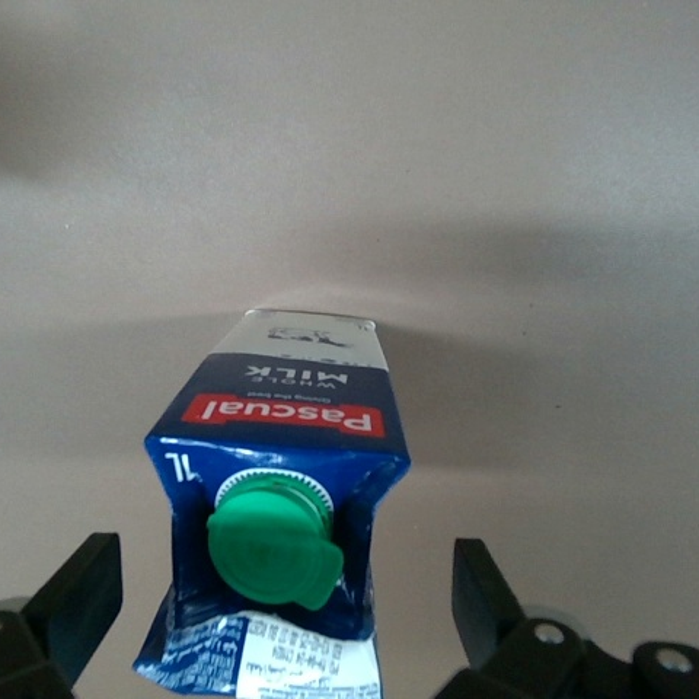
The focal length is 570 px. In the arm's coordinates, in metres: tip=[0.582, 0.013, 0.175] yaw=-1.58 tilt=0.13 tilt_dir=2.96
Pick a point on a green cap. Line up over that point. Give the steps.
Green cap: at (271, 549)
Going straight down, the gripper lands at: (288, 569)
Error right in the picture: about -0.002 m
Error up in the picture: about 0.019 m
Picture right, in the arm's axes = (cos(yaw), sin(yaw)) = (cos(-1.58), sin(-1.58)) = (-0.009, -1.000)
Picture up, in the arm's axes = (-sin(yaw), cos(yaw)) = (1.000, -0.009)
Move = error right * picture right + error up * picture up = -0.002 * (-0.009, -1.000) + 0.019 * (1.000, -0.009) = (0.019, 0.002) m
New position = tip + move = (0.582, 0.013) + (0.019, 0.002) = (0.601, 0.015) m
Distance to move = sqrt(0.019^2 + 0.002^2) = 0.019 m
Lined up to begin with (within 0.02 m)? 0.019 < 0.02, so yes
